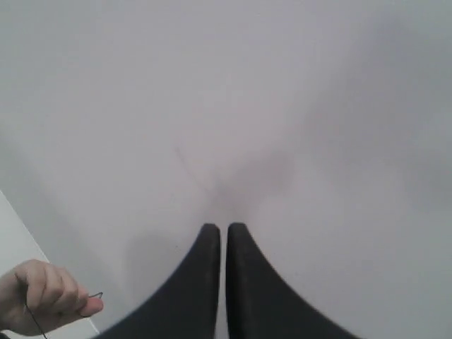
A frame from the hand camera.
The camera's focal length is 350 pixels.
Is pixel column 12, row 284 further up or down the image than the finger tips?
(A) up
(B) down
(B)
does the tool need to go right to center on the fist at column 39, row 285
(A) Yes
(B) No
(B)
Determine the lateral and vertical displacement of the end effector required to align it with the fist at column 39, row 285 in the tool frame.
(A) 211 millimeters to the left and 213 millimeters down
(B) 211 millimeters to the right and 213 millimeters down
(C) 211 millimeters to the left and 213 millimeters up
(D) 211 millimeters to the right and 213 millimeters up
(A)
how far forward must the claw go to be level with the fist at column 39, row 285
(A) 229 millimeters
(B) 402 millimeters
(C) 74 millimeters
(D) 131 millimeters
(A)
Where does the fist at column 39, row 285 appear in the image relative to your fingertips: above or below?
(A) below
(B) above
(A)
